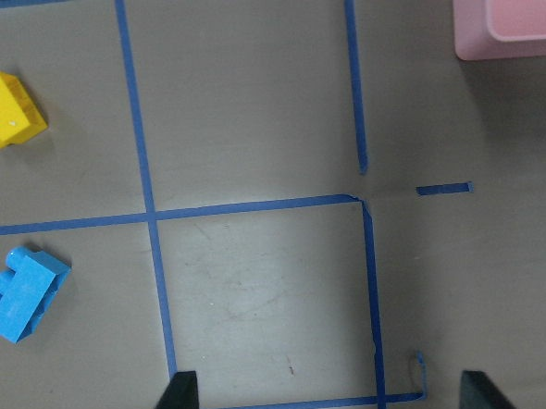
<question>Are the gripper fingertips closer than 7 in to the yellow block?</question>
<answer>no</answer>
